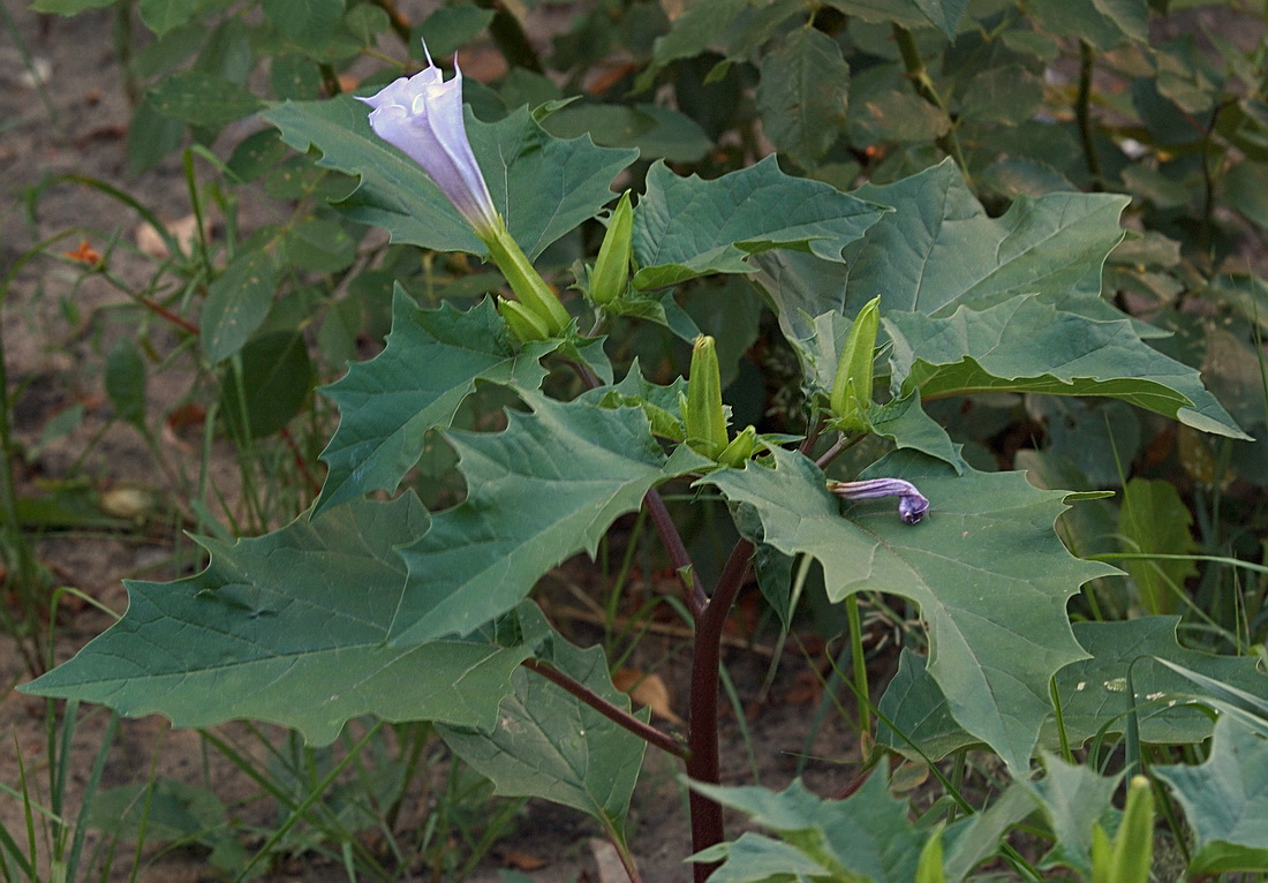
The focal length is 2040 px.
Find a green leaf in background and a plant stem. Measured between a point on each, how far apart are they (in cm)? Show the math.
Green leaf in background: pixel (288, 635), depth: about 54.3 cm
Plant stem: pixel (610, 709), depth: about 55.1 cm
Difference across the image: about 8.8 cm
Depth difference = 55.1 - 54.3 = 0.8 cm
Straight-line distance = sqrt(difference across the image^2 + depth difference^2) = sqrt(8.8^2 + 0.8^2) = 8.8 cm
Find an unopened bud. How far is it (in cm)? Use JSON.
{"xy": [857, 370], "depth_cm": 51.8}
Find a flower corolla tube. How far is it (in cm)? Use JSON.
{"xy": [436, 140], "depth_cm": 53.4}
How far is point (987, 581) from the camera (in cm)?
48.3
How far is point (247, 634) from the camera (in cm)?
53.9
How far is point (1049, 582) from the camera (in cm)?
48.0
